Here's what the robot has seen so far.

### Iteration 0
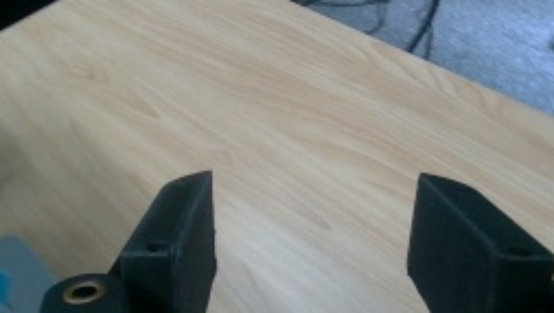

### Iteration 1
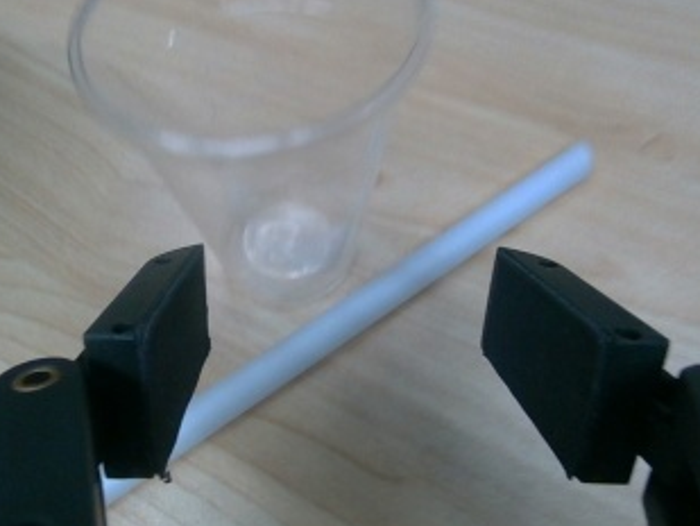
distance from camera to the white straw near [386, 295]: 16.3 cm
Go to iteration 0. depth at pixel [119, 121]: 40.1 cm
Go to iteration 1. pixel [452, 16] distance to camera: 23.2 cm
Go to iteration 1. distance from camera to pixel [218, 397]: 14.5 cm
